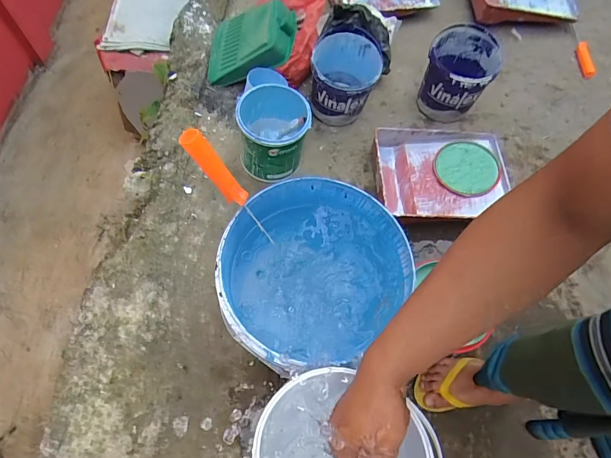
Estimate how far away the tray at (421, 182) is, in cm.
103.0
